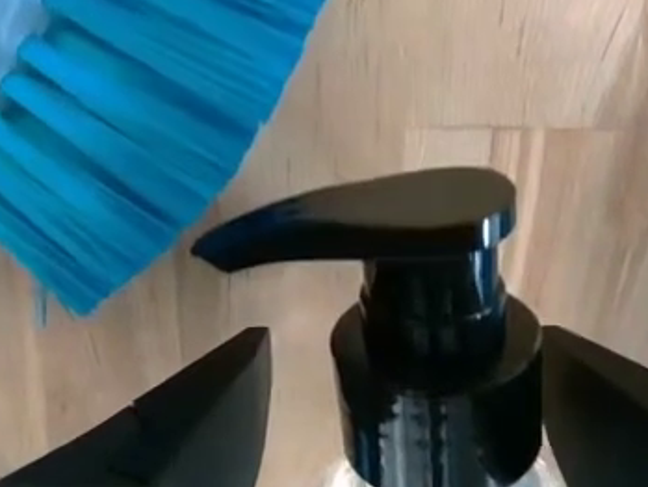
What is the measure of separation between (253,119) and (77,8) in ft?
0.079

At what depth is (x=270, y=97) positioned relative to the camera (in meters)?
0.076

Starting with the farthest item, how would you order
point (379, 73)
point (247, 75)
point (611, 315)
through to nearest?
point (611, 315) → point (379, 73) → point (247, 75)

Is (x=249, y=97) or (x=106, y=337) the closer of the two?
(x=249, y=97)

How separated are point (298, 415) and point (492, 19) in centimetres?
9.3

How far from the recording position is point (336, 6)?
0.104 meters

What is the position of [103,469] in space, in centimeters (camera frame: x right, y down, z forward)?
(-2.2, 2.2, 6.0)

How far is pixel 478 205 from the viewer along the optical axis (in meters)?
0.077

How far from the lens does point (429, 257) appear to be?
75mm

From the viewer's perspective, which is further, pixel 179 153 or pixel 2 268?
pixel 2 268

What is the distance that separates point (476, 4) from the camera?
0.107m

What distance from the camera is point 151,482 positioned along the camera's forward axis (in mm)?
59

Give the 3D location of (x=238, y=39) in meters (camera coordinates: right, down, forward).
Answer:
(-0.010, -0.025, 0.074)

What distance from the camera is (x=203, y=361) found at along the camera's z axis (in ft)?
0.295

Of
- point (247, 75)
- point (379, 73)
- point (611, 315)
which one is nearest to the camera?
point (247, 75)

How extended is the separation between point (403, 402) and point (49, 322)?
0.249 ft

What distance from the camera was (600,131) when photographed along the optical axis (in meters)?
0.119

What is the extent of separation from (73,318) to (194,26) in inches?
2.84

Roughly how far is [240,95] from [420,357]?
1.71 inches

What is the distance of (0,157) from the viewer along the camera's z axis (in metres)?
0.079

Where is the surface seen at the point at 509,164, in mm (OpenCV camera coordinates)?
(38, -16, 120)

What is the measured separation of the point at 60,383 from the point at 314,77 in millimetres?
82

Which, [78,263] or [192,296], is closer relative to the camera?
[78,263]
